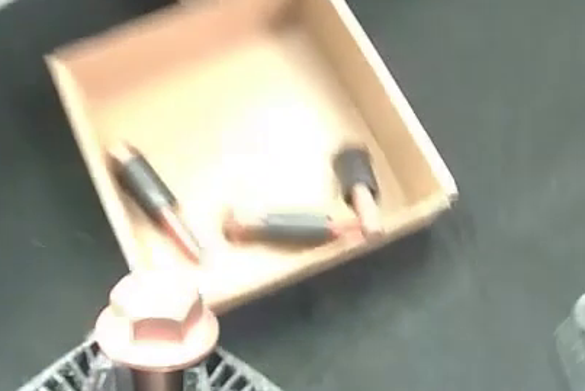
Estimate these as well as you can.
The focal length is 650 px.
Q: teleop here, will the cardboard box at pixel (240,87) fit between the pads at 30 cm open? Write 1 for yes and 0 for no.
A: 1
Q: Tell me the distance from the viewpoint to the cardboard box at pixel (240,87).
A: Approximately 37.5 cm
